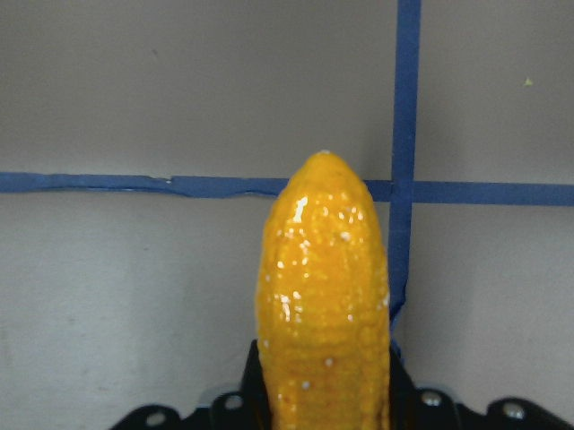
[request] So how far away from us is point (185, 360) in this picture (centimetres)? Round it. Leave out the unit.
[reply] 19
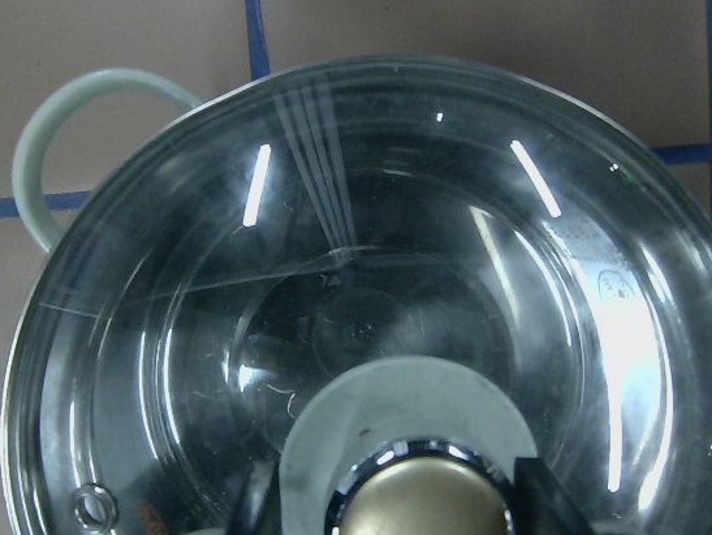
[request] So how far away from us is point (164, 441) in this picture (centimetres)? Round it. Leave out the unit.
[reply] 24
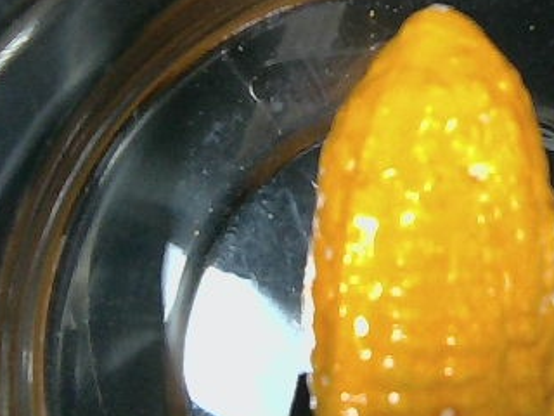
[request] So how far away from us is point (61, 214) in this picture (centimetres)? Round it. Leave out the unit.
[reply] 22
